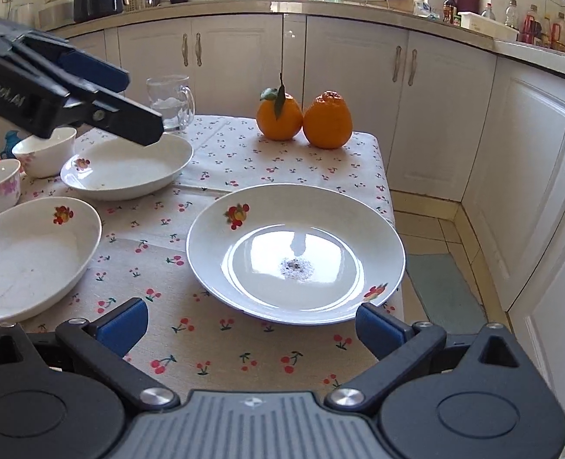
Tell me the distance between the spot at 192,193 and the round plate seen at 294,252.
6.1 inches.
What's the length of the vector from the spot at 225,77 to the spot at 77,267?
44.9 inches.
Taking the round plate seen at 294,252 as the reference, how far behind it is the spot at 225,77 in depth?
35.2 inches.
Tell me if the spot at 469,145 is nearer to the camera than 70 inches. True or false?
True.
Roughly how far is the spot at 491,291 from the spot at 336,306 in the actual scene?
38.2 inches.
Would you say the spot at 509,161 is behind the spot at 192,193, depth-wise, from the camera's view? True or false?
True.
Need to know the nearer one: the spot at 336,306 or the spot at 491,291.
The spot at 336,306.
